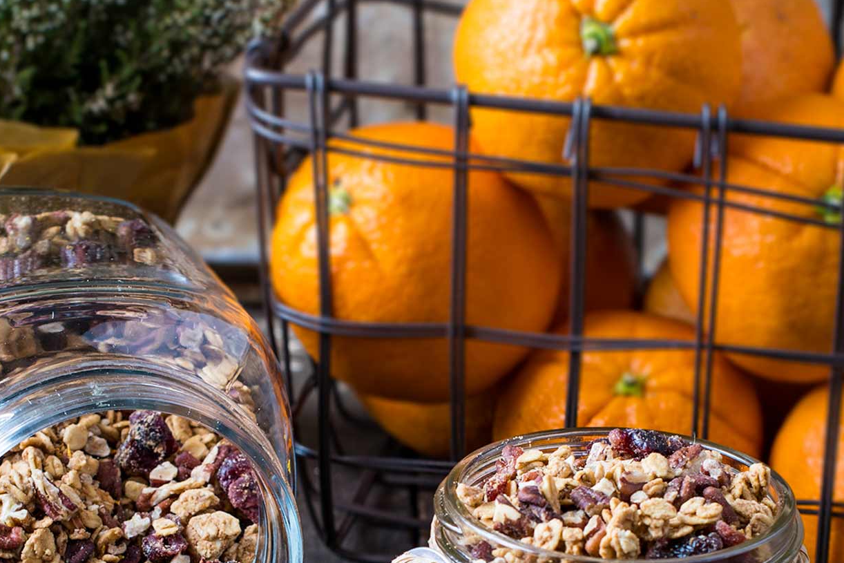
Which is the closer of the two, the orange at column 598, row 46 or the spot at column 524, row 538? spot at column 524, row 538
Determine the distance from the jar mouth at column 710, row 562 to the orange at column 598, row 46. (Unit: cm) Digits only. 19.6
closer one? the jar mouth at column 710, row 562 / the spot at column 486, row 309 jar mouth at column 710, row 562
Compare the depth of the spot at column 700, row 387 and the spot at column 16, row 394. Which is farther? spot at column 700, row 387
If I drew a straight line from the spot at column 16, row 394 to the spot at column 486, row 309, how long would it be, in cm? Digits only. 16.2
